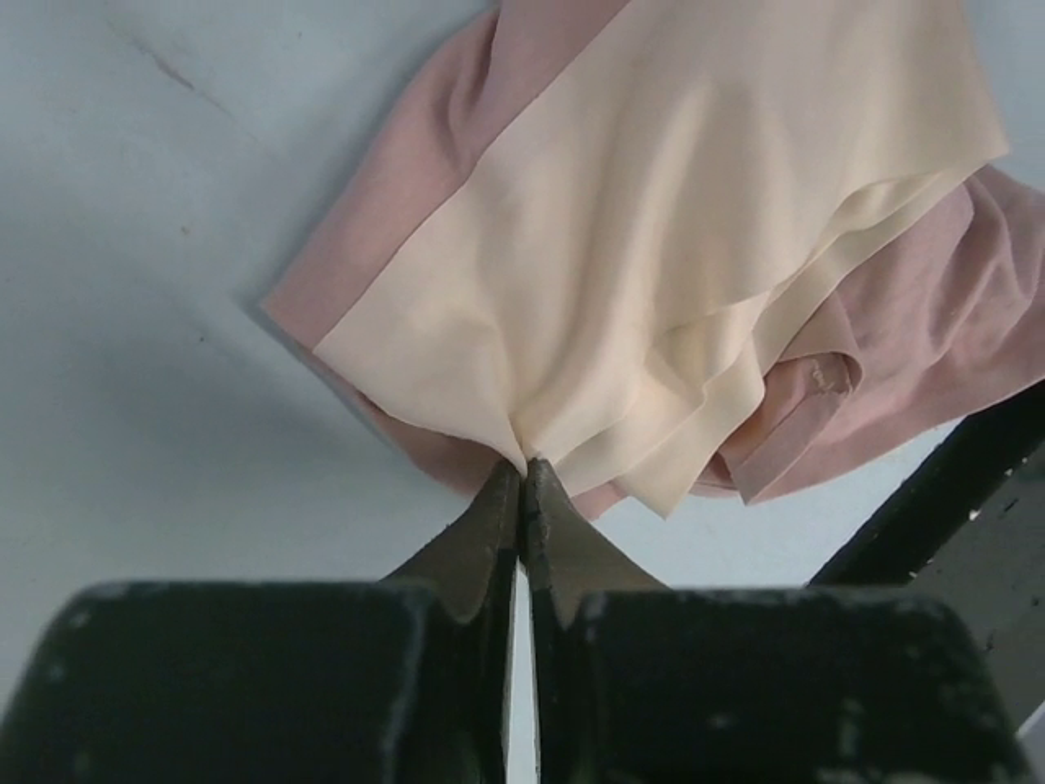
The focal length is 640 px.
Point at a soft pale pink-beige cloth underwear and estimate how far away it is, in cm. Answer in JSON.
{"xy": [614, 196], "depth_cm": 12.6}
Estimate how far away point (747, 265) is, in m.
0.123
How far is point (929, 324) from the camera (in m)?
0.162
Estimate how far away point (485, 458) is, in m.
0.153
